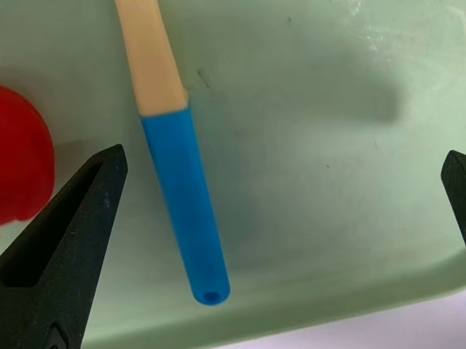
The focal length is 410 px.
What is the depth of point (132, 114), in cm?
12.9
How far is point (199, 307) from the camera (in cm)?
18.2
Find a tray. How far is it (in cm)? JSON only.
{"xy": [370, 60], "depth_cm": 12.6}
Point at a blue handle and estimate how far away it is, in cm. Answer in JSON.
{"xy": [169, 128], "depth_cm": 11.7}
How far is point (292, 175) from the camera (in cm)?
14.8
